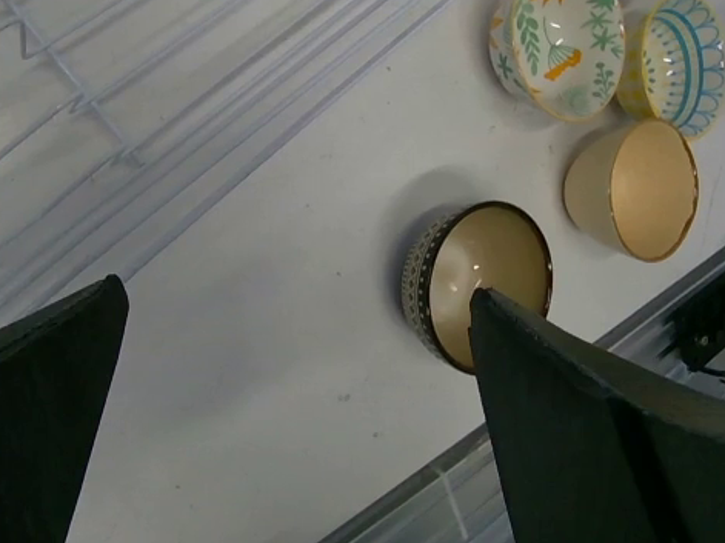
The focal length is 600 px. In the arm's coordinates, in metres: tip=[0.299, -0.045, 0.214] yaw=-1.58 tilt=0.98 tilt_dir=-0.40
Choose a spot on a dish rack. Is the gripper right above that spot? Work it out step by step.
Dish rack: pixel (190, 3)
Where the gripper would land: (126, 255)
Offset right in the picture ≈ 0.033 m
Offset up in the picture ≈ 0.142 m
Picture right, in the arm's axes = (cos(yaw), sin(yaw)) = (cos(-1.58), sin(-1.58)) = (-0.009, -1.000)
Picture up, in the arm's axes = (-sin(yaw), cos(yaw)) = (1.000, -0.009)
Move = offset right × picture right + offset up × picture up = 0.033 × (-0.009, -1.000) + 0.142 × (1.000, -0.009) = (0.142, -0.034) m
Target = tip + move = (0.299, -0.045) + (0.142, -0.034) = (0.441, -0.079) m
Distance to move = √(0.142² + (-0.034)²) = 0.146 m
Lined up (within 0.02 m)? 0.146 ≥ 0.02, so no
